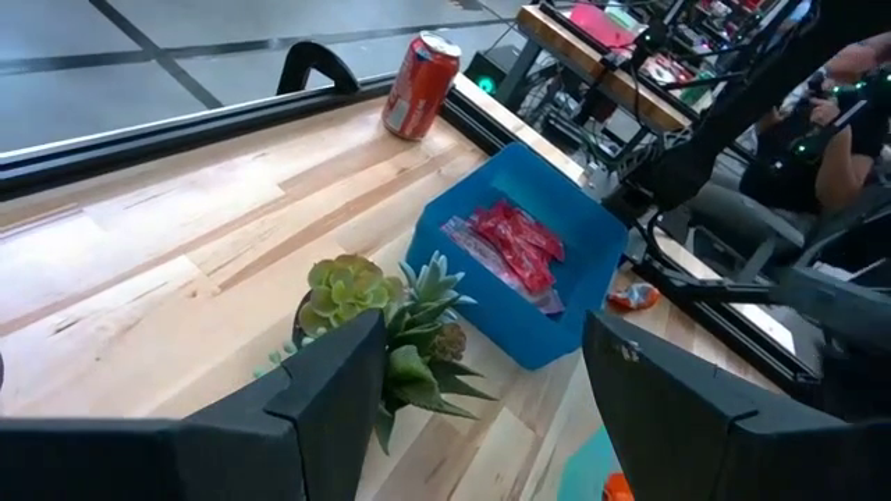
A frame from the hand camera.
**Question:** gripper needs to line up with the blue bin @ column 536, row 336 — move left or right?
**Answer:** right

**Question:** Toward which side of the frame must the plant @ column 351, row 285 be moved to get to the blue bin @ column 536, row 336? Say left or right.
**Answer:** right

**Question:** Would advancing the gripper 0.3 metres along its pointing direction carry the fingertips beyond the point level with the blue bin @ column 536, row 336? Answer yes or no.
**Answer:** yes

